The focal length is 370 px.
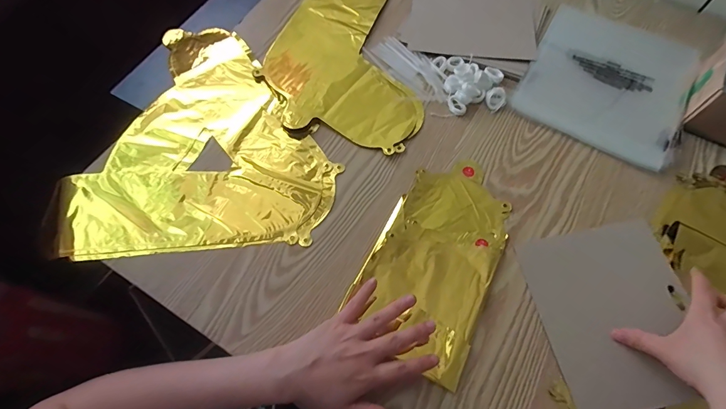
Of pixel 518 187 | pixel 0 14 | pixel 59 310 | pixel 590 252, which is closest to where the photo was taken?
pixel 518 187

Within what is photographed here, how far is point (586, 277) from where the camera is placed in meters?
0.593

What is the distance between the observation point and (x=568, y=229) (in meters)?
0.460

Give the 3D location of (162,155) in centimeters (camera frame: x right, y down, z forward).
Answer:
(-26.9, -6.6, 50.1)

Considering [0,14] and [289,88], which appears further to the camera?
[0,14]

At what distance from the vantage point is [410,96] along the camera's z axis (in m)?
0.541

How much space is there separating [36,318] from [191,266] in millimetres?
804

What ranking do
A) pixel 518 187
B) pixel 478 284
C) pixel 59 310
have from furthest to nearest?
pixel 59 310 → pixel 518 187 → pixel 478 284

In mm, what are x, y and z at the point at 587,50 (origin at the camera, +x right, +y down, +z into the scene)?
(336, -231, 562)

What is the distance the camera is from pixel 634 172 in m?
0.492

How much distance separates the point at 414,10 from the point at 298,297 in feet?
1.599

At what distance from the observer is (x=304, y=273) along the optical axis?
1.437 ft

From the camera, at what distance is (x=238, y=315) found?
1.365 ft

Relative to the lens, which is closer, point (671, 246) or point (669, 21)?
point (671, 246)

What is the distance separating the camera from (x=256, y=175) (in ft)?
1.615

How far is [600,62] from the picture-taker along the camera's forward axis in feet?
1.823

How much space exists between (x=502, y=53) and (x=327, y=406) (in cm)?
53.8

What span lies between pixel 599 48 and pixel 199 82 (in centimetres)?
60.3

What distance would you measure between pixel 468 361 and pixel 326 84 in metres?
0.407

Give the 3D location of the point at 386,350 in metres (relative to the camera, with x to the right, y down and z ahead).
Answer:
(0.023, 0.142, 0.363)

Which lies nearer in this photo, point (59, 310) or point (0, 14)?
point (0, 14)

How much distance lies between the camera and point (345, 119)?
1.715 ft

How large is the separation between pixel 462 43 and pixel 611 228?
1.227 feet
